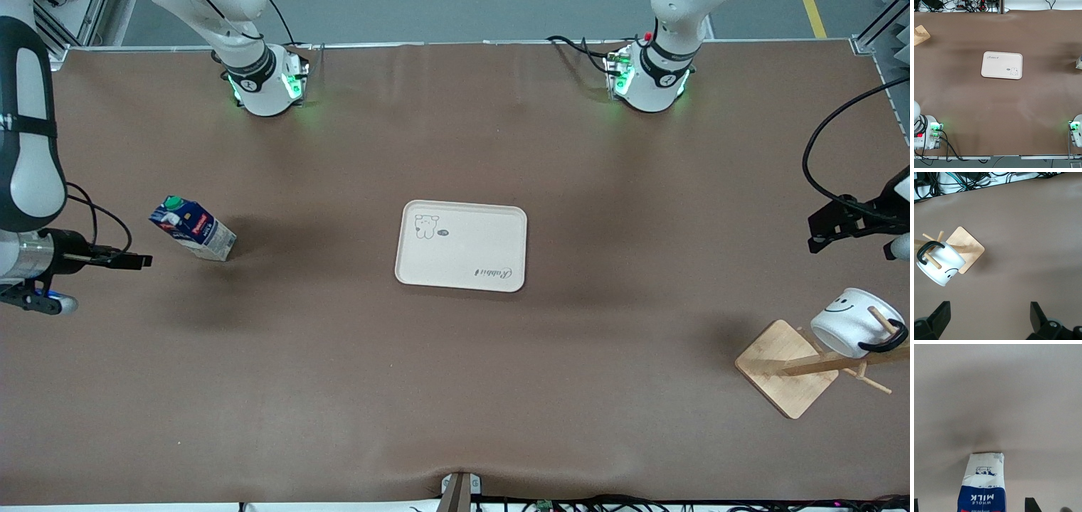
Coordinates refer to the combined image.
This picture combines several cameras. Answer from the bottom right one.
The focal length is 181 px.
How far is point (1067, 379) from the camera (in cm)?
32.1
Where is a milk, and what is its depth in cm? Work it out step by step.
Pixel: (982, 509)
Edges: (957, 498), (1005, 498)
Apparent span = 1005 - 957 = 48 px
True span ≈ 6.8 cm
Distance = focal length × true span / apparent span = 181 × 6.8 / 48 = 25.6 cm
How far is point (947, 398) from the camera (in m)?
0.350
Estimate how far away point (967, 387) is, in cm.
33.9
